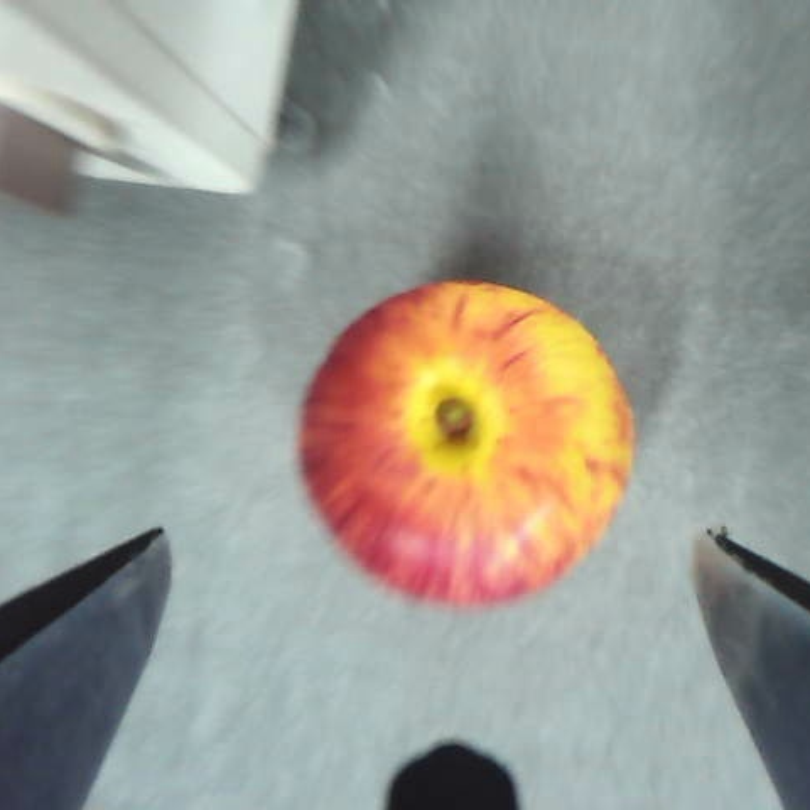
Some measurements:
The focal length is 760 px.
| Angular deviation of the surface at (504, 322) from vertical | 57 degrees |
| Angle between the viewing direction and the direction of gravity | 11 degrees |
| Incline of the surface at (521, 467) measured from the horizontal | 5 degrees |
